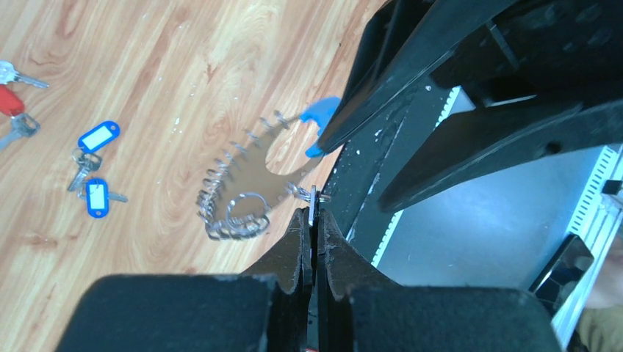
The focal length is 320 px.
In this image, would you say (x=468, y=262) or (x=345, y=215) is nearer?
(x=345, y=215)

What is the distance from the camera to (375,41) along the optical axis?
0.164m

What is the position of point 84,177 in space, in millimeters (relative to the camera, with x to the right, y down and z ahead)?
(-278, -2, 374)

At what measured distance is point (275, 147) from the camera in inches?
17.04

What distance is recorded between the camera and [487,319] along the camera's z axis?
31mm

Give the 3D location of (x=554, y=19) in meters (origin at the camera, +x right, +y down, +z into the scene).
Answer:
(0.089, -0.060, 0.118)

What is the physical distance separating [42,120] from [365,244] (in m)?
0.438

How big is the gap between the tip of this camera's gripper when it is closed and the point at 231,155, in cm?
29.5

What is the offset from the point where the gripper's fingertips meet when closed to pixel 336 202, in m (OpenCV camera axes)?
(0.029, 0.017, 0.314)

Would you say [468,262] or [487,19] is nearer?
[487,19]

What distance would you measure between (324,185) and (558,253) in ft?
1.561

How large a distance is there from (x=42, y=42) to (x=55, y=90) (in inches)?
2.07

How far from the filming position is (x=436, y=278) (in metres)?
0.522

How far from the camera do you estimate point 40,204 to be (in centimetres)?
36.5

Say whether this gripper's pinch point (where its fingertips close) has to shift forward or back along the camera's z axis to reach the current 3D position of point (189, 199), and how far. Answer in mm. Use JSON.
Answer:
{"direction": "forward", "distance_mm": 260}

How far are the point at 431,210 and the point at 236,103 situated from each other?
0.339m

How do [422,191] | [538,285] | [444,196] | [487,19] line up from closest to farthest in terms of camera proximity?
[487,19] < [422,191] < [444,196] < [538,285]

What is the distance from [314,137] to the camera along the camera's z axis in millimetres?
448

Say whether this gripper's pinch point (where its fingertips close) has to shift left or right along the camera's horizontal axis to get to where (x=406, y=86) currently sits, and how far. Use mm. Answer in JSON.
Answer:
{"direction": "right", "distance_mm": 38}

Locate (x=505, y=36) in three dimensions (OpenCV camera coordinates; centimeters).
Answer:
(8.0, -6.1, 13.4)

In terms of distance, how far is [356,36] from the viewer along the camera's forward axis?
17.78 inches

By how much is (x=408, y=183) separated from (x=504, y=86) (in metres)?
0.073

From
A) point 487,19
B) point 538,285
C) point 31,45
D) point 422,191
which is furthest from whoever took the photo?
point 538,285

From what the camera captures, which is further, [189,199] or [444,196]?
[444,196]

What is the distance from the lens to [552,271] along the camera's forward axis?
57.6 cm

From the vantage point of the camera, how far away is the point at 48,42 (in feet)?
1.160

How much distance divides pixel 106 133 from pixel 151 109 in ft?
0.188
